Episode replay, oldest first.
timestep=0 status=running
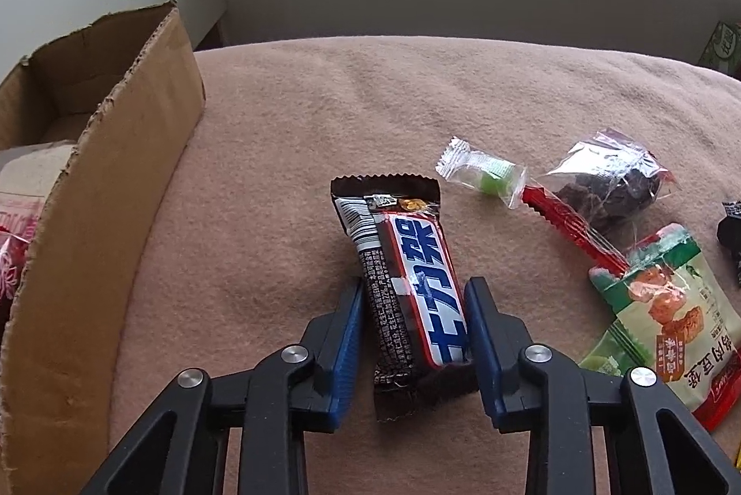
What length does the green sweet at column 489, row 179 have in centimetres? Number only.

3.9

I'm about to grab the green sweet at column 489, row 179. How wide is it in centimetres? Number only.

1.6

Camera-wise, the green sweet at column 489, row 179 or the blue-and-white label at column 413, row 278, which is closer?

blue-and-white label

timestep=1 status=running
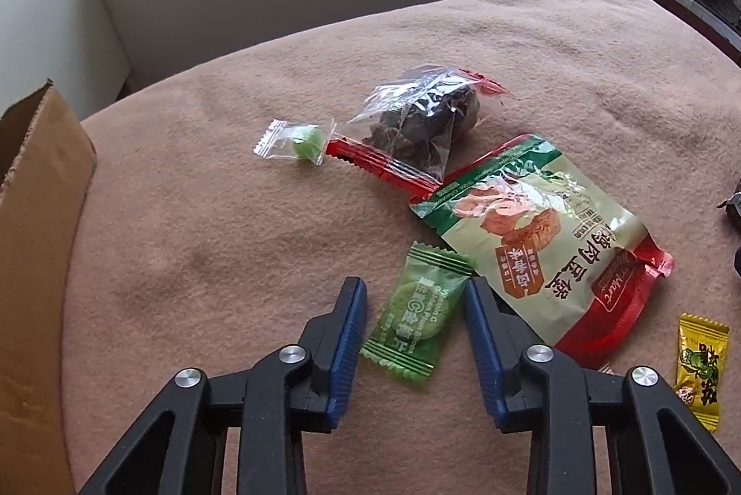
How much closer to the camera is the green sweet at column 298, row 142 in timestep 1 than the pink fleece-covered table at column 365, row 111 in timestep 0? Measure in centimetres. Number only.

2.6

